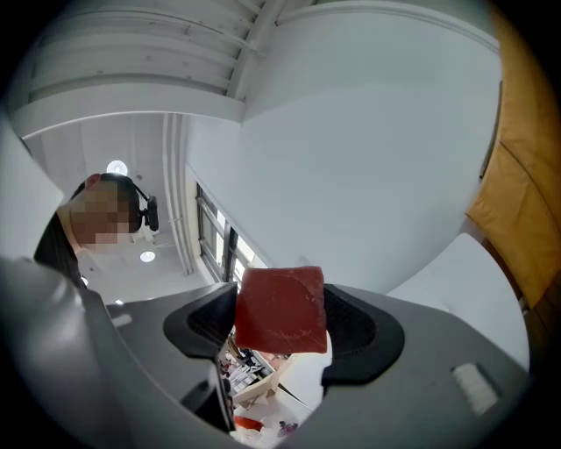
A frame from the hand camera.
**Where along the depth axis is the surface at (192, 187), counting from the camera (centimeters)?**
Looks like 296.8 cm.

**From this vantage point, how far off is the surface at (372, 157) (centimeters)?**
Maybe 54.1 cm.

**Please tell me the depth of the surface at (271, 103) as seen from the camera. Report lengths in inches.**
Depth: 32.1 in.

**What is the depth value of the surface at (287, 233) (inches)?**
Depth: 41.0 in.

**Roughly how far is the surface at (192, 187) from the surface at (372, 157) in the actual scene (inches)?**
Somewhere around 144.8 in.

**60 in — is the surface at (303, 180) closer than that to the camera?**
Yes.

